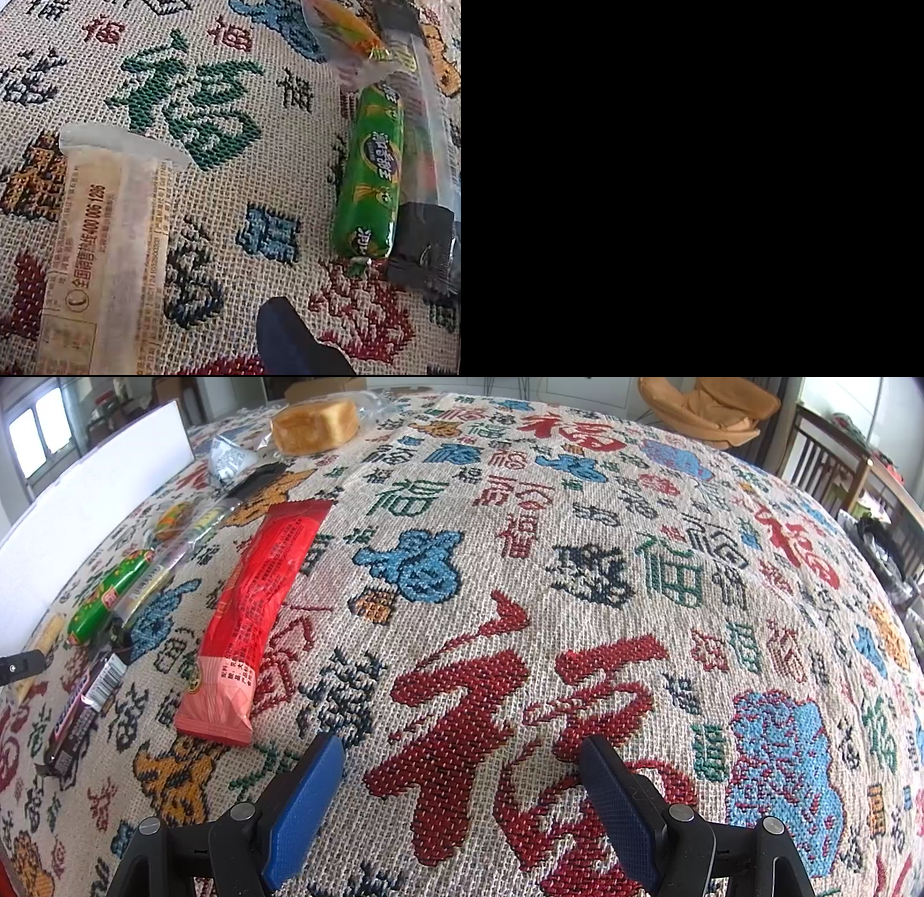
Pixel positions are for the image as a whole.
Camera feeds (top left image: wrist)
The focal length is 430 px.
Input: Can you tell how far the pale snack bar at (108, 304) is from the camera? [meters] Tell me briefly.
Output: Roughly 0.106 m from the viewpoint.
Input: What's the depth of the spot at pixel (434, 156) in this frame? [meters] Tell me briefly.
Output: Roughly 0.188 m.
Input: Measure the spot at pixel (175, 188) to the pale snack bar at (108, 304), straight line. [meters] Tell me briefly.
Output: Somewhere around 0.053 m.
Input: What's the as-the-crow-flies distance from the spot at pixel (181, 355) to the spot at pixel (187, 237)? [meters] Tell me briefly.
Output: Around 0.039 m.
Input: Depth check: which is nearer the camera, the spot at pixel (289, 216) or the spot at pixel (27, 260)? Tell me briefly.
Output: the spot at pixel (27, 260)
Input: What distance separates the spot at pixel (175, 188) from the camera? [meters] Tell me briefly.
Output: 0.148 m.
